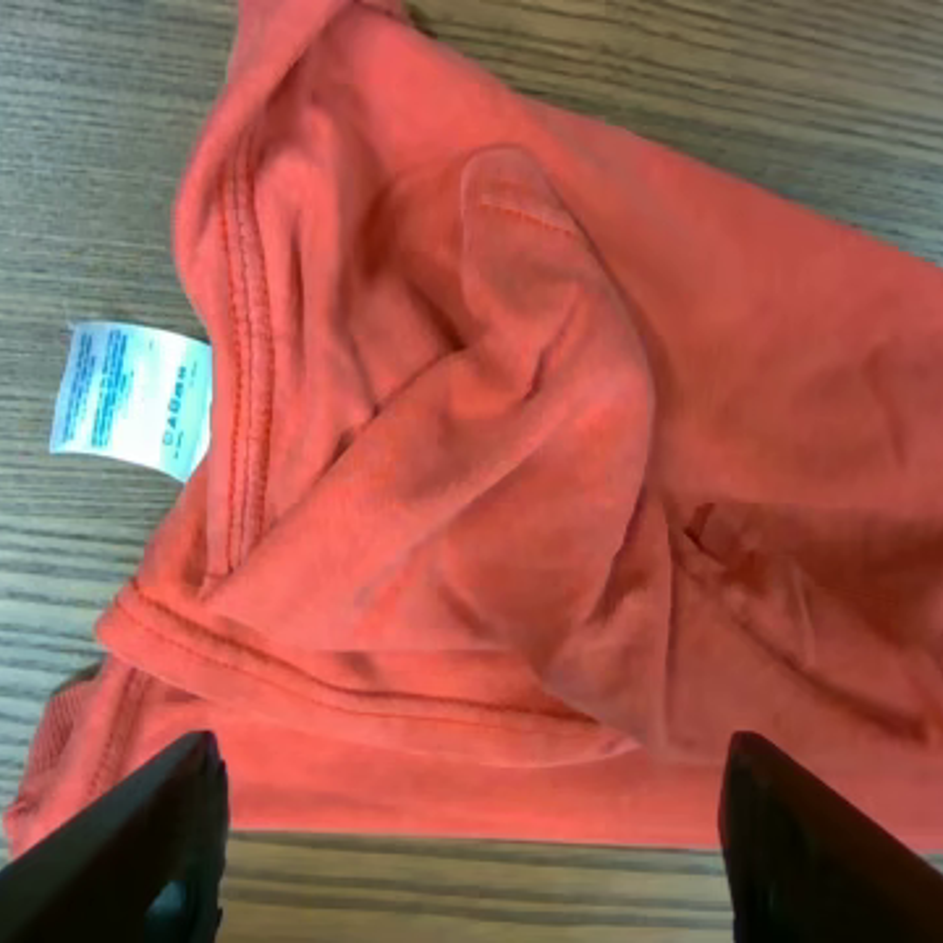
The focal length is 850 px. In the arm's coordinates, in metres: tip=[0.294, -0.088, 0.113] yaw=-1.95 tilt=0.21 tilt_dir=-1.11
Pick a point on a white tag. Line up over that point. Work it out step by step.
White tag: at (132, 404)
Going straight down, the gripper lands at: (416, 512)
Gap right in the picture ≈ -0.064 m
Gap up in the picture ≈ 0.017 m
Picture right, in the arm's axes = (cos(yaw), sin(yaw)) = (cos(-1.95), sin(-1.95)) = (-0.370, -0.929)
Picture up, in the arm's axes = (-sin(yaw), cos(yaw)) = (0.929, -0.370)
Move = gap right × picture right + gap up × picture up = -0.064 × (-0.370, -0.929) + 0.017 × (0.929, -0.370) = (0.039, 0.053) m
Target = tip + move = (0.294, -0.088) + (0.039, 0.053) = (0.333, -0.035) m
Length of the move = √(0.039² + 0.053²) = 0.066 m
Lined up already (within 0.02 m)? 0.066 ≥ 0.02, so no
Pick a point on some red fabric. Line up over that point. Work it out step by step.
Red fabric: at (669, 480)
Going straight down, the gripper lands at: (416, 512)
Gap right in the picture ≈ 0.065 m
Gap up in the picture ≈ -0.004 m
Picture right, in the arm's axes = (cos(yaw), sin(yaw)) = (cos(-1.95), sin(-1.95)) = (-0.370, -0.929)
Picture up, in the arm's axes = (-sin(yaw), cos(yaw)) = (0.929, -0.370)
Move = gap right × picture right + gap up × picture up = 0.065 × (-0.370, -0.929) + (-0.004) × (0.929, -0.370) = (-0.028, -0.059) m
Target = tip + move = (0.294, -0.088) + (-0.028, -0.059) = (0.266, -0.147) m
Length of the move = √((-0.028)² + (-0.059)²) = 0.065 m
Lined up already (within 0.02 m)? 0.065 ≥ 0.02, so no
